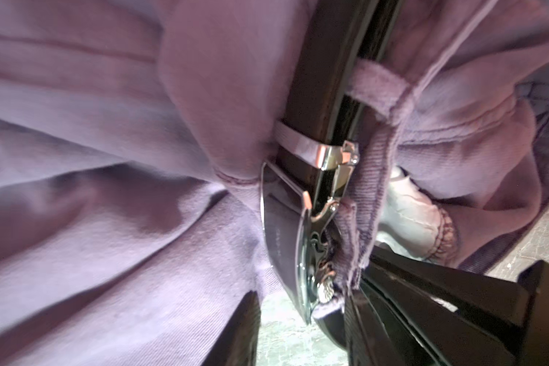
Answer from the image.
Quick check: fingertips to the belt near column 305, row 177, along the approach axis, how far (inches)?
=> In the gripper's forward direction, the gap from the tips to the belt near column 305, row 177 measures 0.6 in.
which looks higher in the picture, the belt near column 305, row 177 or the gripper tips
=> The belt near column 305, row 177 is higher in the picture.
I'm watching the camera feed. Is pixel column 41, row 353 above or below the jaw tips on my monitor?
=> In the shot, pixel column 41, row 353 is below the jaw tips.
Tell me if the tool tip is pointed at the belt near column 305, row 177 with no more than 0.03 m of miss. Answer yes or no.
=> no
